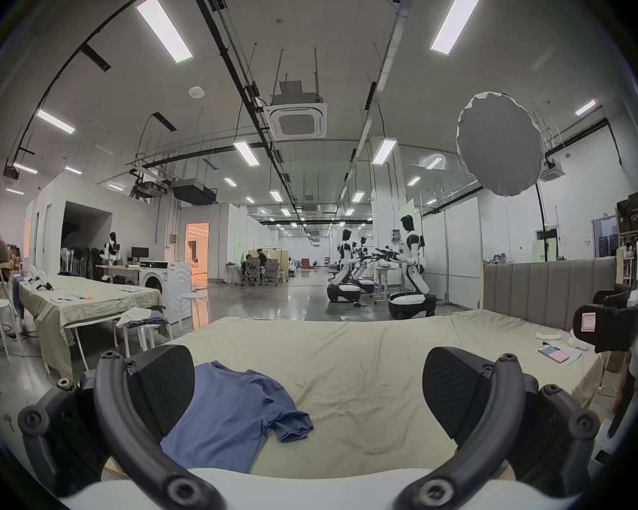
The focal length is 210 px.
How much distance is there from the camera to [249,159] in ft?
15.250

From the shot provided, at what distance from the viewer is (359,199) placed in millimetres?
8091

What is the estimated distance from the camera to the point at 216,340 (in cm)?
87.3

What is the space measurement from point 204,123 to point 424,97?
6.716m

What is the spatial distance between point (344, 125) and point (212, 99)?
4211 mm

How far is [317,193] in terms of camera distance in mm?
9364

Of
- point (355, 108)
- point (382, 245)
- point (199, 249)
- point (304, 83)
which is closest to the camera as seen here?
point (304, 83)

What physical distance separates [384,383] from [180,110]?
7.321 metres

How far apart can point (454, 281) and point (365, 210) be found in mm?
6198

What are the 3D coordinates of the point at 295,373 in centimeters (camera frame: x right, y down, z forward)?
(-7.8, 41.0, 62.7)

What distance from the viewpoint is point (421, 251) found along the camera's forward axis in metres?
4.585

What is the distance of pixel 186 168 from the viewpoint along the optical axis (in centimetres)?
671.9

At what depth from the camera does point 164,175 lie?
585.0 cm

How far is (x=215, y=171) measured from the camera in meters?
8.267

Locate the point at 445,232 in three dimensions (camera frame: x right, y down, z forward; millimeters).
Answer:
(2470, -415, 3522)

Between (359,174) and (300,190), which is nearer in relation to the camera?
(359,174)

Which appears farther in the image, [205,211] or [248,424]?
[205,211]

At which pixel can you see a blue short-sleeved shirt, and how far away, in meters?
[232, 410], 0.389 meters
